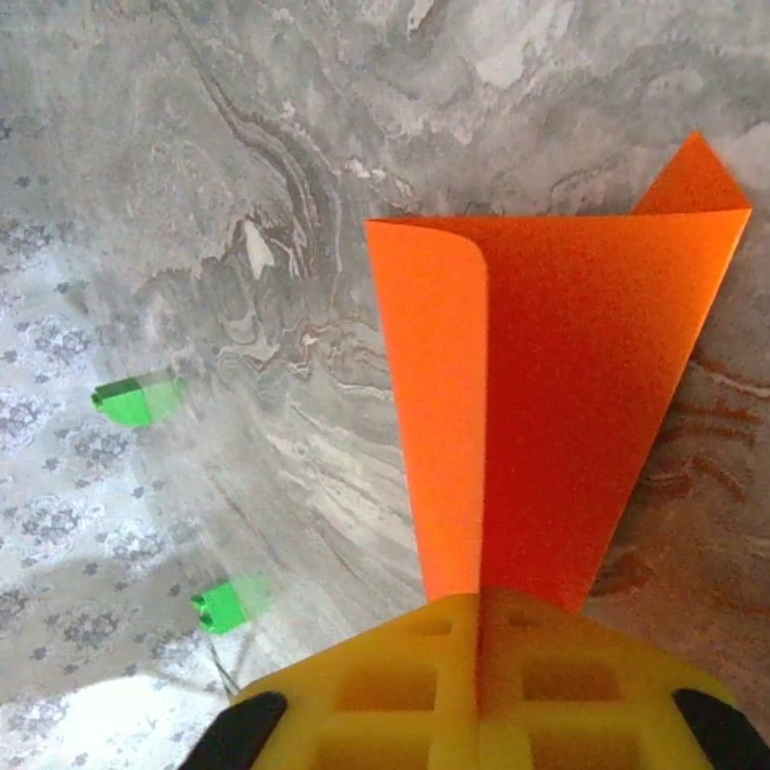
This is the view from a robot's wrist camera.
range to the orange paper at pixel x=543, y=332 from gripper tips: 4.5cm
